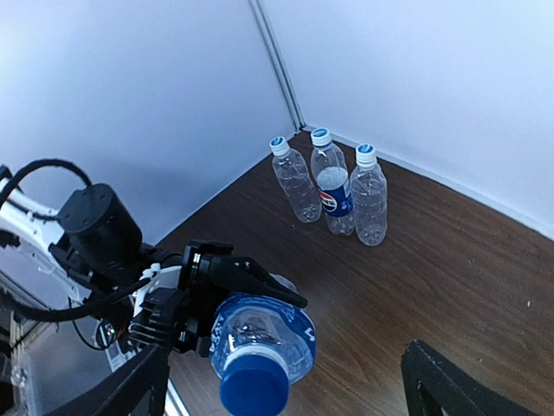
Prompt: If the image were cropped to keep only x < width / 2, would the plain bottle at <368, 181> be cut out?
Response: yes

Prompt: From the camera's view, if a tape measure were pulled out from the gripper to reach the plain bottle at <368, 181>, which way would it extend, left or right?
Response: right

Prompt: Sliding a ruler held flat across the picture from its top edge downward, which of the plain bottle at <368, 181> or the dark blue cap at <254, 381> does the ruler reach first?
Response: the plain bottle

